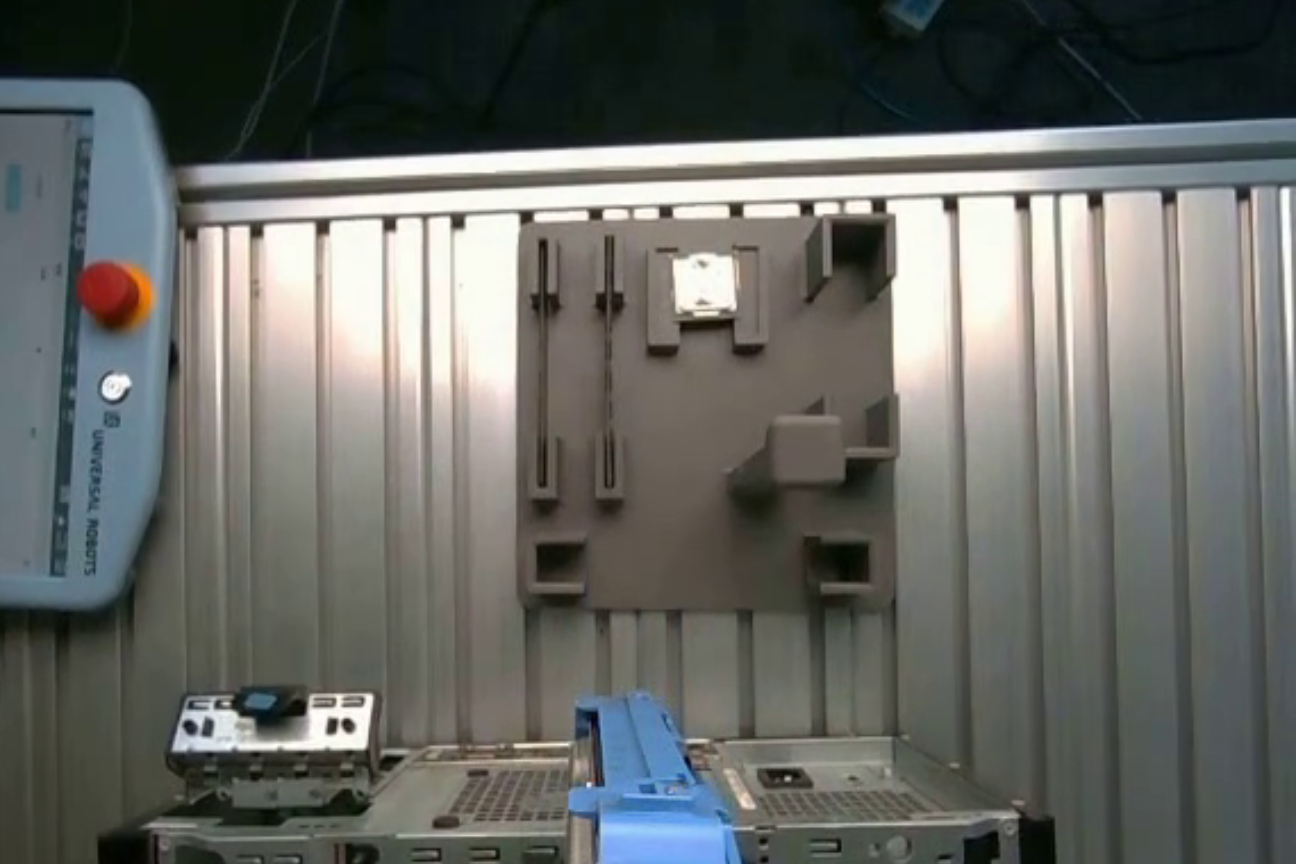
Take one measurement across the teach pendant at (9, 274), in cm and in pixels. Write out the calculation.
True size ≈ 29.7 cm
Endpoints: (9, 80), (9, 608)
Size in pixels = 608 - 80 = 528 px
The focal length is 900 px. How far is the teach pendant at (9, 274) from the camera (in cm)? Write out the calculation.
Depth = focal length × true size / size in pixels = 900 × 29.7 / 528 = 50.6 cm
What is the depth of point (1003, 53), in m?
1.317
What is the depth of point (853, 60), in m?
1.328
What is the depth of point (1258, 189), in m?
0.493
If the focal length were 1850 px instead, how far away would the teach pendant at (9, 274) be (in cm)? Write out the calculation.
Depth = focal length × true size / size in pixels = 1850 × 29.7 / 528 = 104.1 cm
